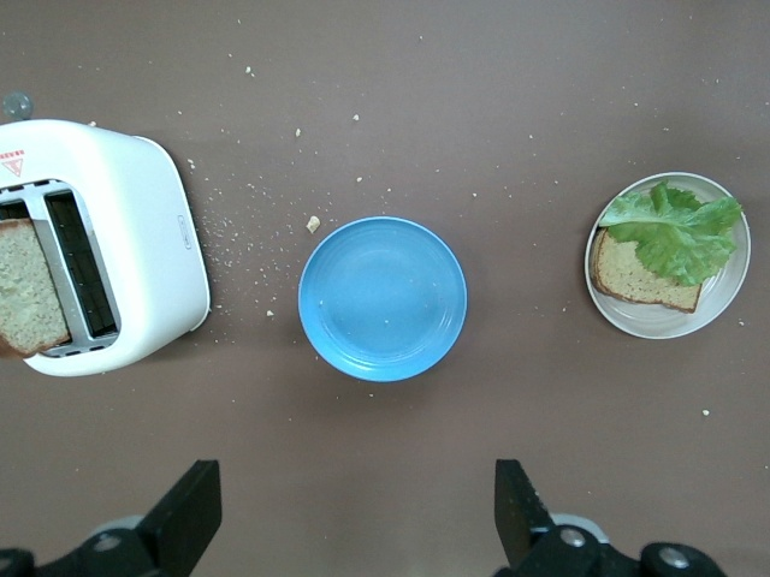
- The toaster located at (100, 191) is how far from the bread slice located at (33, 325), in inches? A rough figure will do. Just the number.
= 5
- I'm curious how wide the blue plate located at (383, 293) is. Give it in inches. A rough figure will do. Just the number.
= 8
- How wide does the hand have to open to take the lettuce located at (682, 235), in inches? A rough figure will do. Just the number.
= 4
